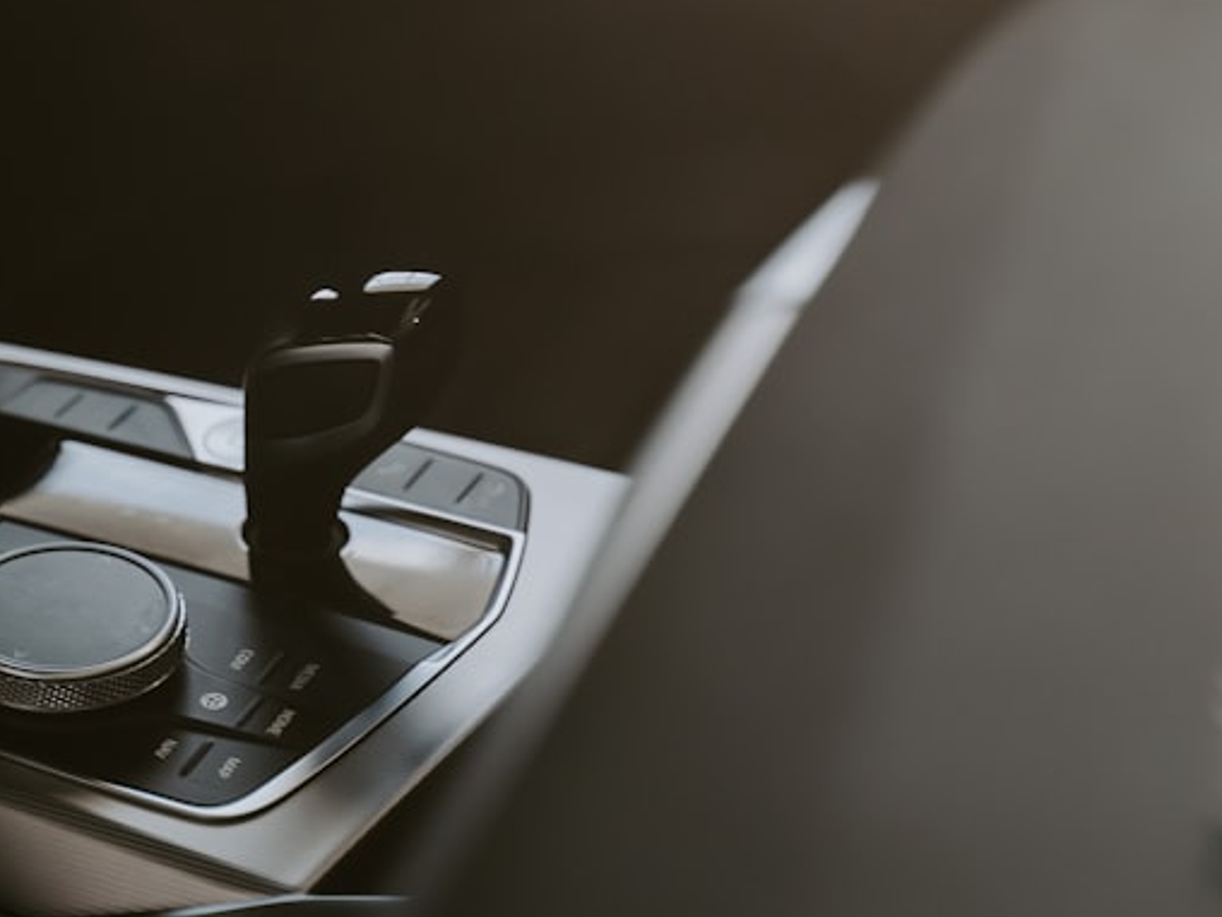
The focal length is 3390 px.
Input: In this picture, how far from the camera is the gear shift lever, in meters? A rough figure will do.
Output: 0.76 m.
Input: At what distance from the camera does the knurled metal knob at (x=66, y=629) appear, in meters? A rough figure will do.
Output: 0.74 m.
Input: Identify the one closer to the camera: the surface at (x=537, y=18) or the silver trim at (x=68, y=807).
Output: The silver trim at (x=68, y=807).
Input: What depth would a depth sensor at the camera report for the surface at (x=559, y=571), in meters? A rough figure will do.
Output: 0.77 m.
